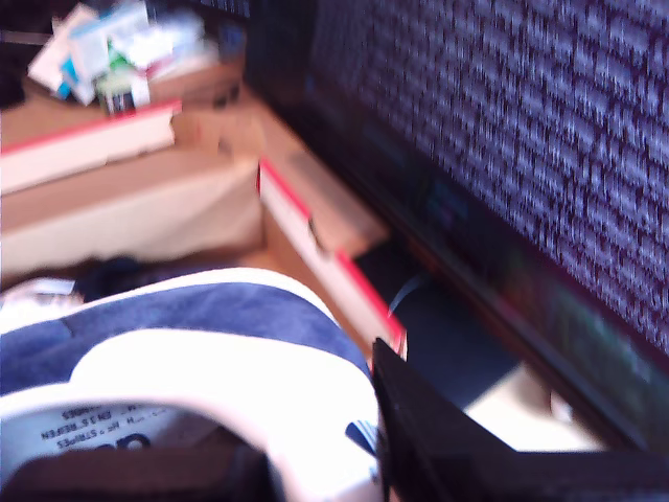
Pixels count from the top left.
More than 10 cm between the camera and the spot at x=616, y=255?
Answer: yes
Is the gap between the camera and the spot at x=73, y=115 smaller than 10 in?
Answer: no
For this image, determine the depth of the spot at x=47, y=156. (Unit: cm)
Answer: 49.6 cm
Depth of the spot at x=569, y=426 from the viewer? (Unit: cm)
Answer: 41.4 cm
